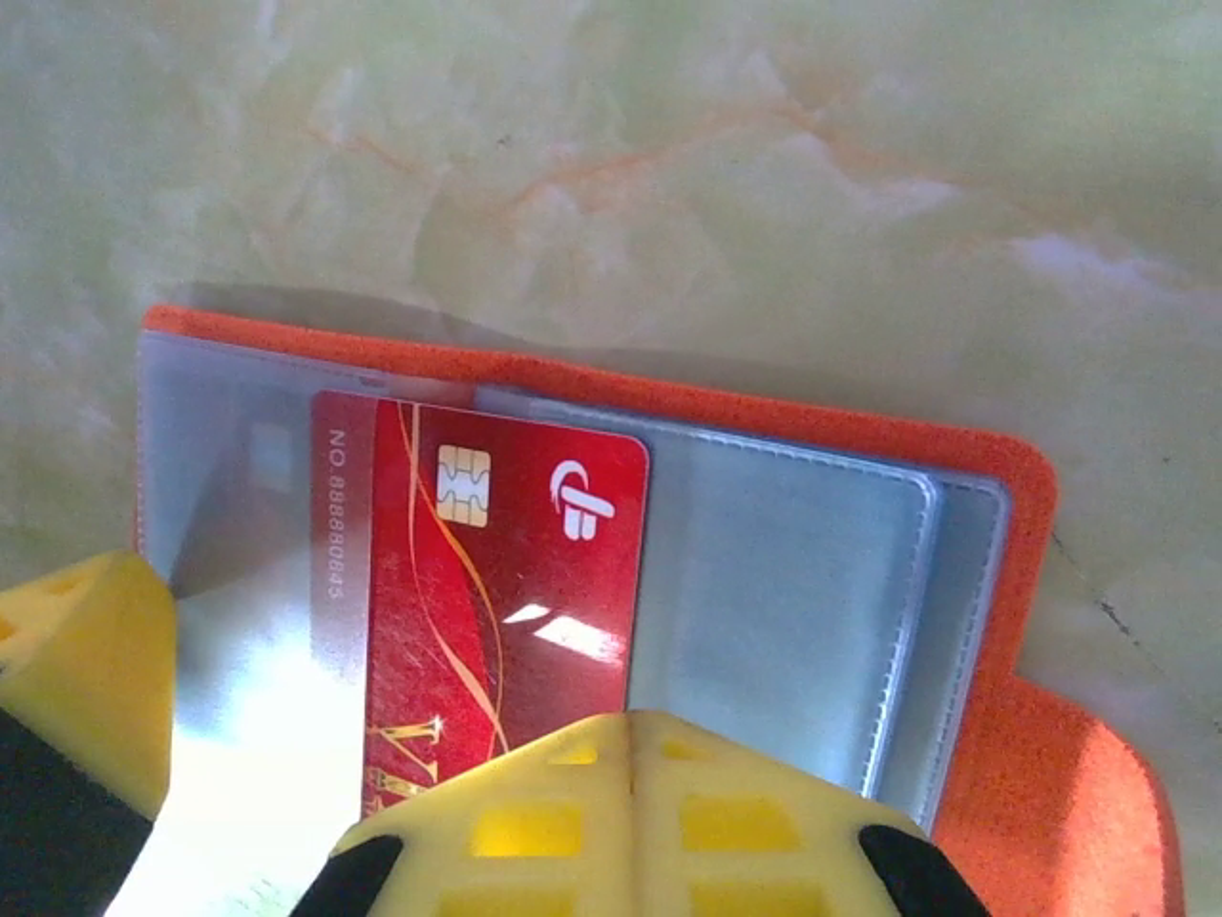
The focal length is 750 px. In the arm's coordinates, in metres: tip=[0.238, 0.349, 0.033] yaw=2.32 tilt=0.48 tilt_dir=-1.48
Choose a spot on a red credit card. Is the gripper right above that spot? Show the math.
Red credit card: at (506, 520)
Going straight down, the gripper lands at: (665, 703)
Offset right in the image ≈ -0.023 m
Offset up in the image ≈ 0.025 m
Image right, in the arm's axes = (cos(yaw), sin(yaw)) = (cos(2.32), sin(2.32)) = (-0.681, 0.732)
Image up, in the arm's axes = (-sin(yaw), cos(yaw)) = (-0.732, -0.681)
Move = offset right × image right + offset up × image up = -0.023 × (-0.681, 0.732) + 0.025 × (-0.732, -0.681) = (-0.003, -0.034) m
Target = tip + move = (0.238, 0.349) + (-0.003, -0.034) = (0.235, 0.315) m
Distance to move = √((-0.003)² + (-0.034)²) = 0.034 m
Lined up (within 0.02 m)? 0.034 ≥ 0.02, so no
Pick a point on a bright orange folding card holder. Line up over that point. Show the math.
Bright orange folding card holder: at (1054, 816)
Going straight down, the gripper lands at: (665, 703)
Offset right in the image ≈ 0.050 m
Offset up in the image ≈ -0.010 m
Image right, in the arm's axes = (cos(yaw), sin(yaw)) = (cos(2.32), sin(2.32)) = (-0.681, 0.732)
Image up, in the arm's axes = (-sin(yaw), cos(yaw)) = (-0.732, -0.681)
Move = offset right × image right + offset up × image up = 0.050 × (-0.681, 0.732) + (-0.010) × (-0.732, -0.681) = (-0.027, 0.043) m
Target = tip + move = (0.238, 0.349) + (-0.027, 0.043) = (0.211, 0.392) m
Distance to move = √((-0.027)² + 0.043²) = 0.051 m
Lined up to begin with (within 0.02 m)? 0.051 ≥ 0.02, so no
